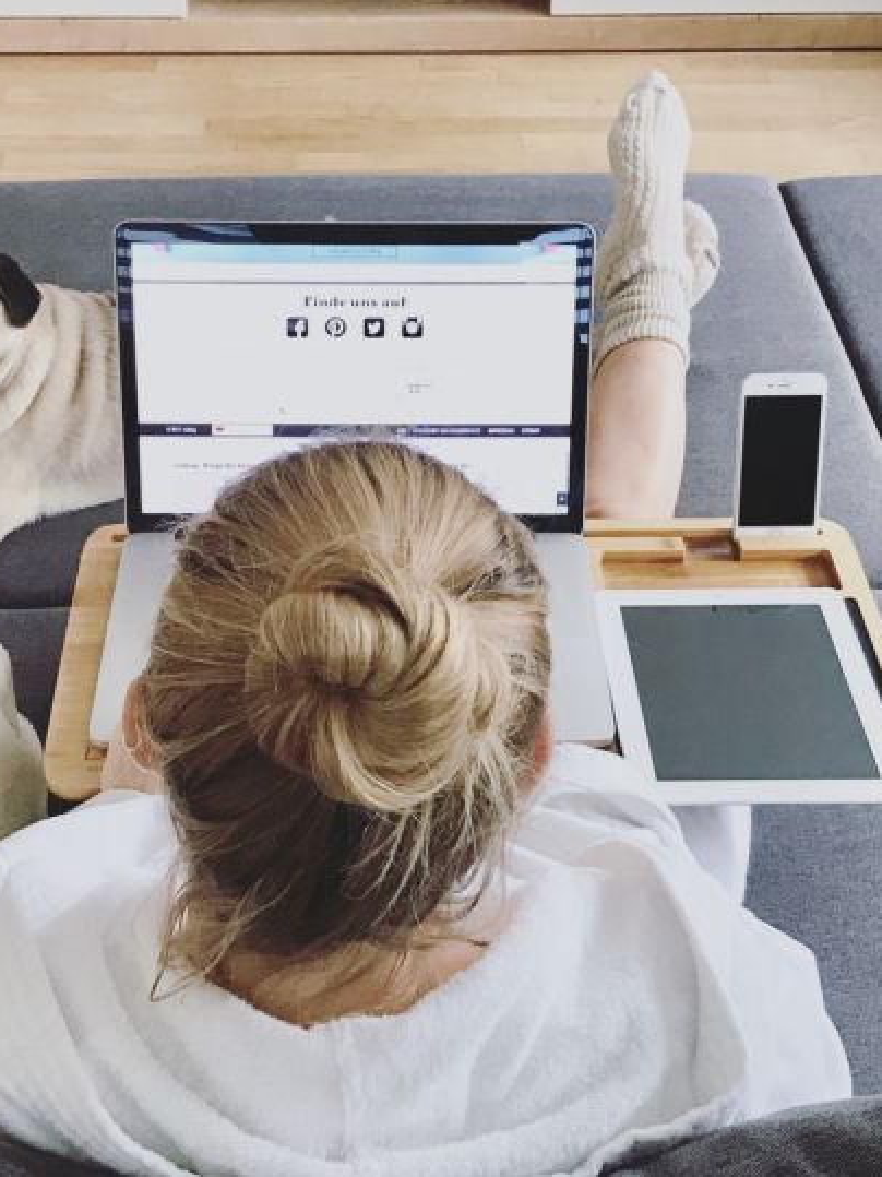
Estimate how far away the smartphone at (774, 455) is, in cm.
142.7
